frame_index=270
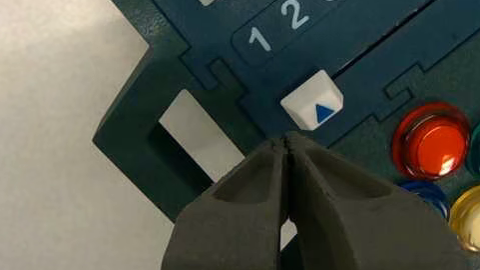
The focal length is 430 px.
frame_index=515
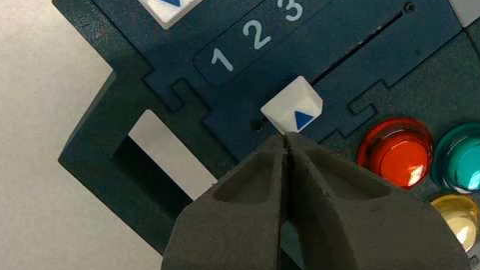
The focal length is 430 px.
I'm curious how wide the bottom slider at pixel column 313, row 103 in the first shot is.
About 1.9 centimetres across.
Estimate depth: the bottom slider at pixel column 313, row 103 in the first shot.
Somewhere near 14.6 centimetres.
